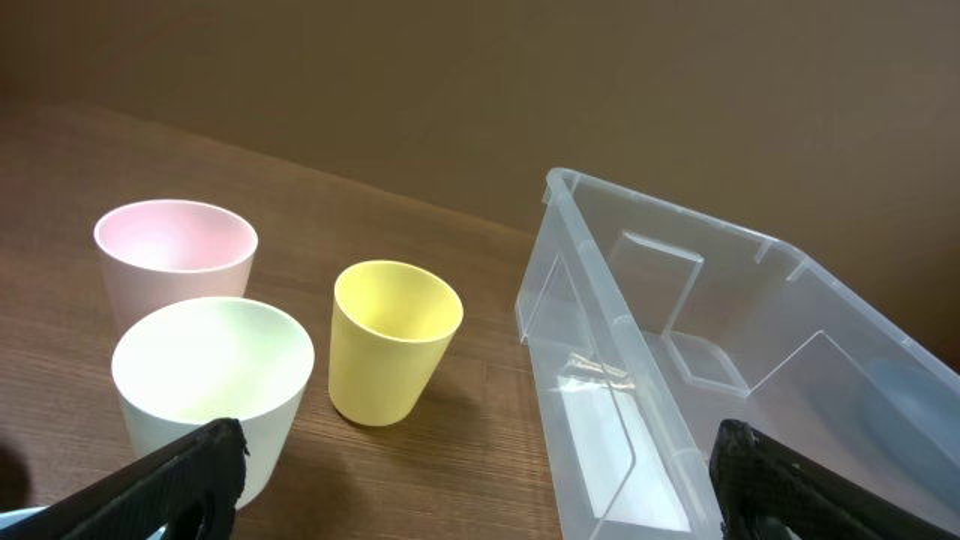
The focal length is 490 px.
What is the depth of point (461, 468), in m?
0.300
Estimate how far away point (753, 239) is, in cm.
47.7
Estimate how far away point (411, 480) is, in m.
0.282
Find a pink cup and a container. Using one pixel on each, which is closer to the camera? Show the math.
Pink cup: at (177, 245), depth ≈ 30.0 cm
Container: at (692, 329), depth ≈ 52.1 cm
Comparison: 30.0 < 52.1
Closer: pink cup
